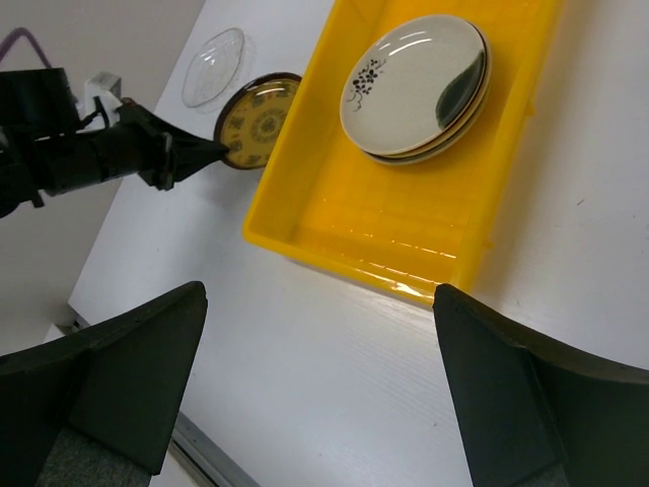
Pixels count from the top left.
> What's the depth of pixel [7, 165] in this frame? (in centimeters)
Roughly 35.1 cm from the viewpoint.
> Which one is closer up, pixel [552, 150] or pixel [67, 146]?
That would be pixel [552, 150].
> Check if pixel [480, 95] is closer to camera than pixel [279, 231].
Yes
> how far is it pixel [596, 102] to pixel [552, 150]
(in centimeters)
It's about 5.1 cm.
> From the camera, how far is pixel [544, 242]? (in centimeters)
That's 31.6 cm.
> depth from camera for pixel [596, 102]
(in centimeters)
Depth: 32.5 cm.
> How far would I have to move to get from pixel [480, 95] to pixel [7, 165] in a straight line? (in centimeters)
I'd say 42.4 cm.
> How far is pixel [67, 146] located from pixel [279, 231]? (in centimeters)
About 22.9 cm, straight-line.
